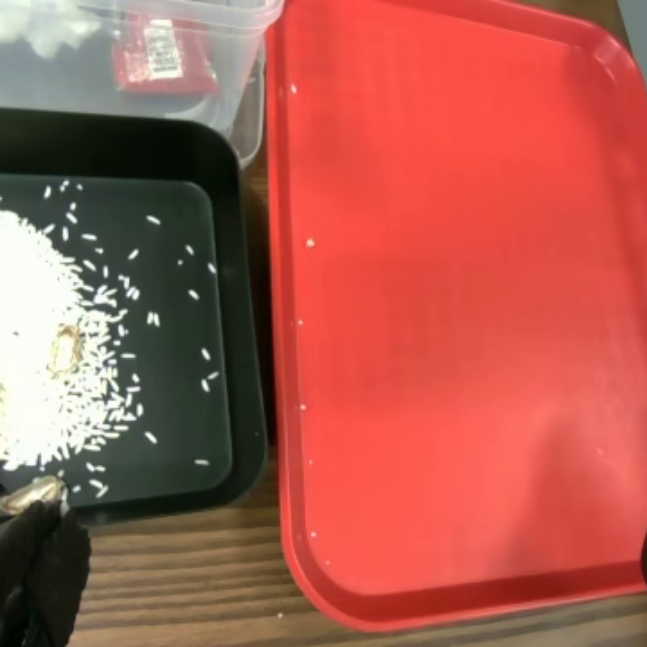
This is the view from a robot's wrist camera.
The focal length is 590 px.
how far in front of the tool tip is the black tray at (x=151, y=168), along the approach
24.0 centimetres in the pointing direction.
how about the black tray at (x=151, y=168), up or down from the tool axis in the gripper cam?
Head up to aim at the black tray at (x=151, y=168).
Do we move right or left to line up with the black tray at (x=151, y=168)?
For the black tray at (x=151, y=168), it's left.
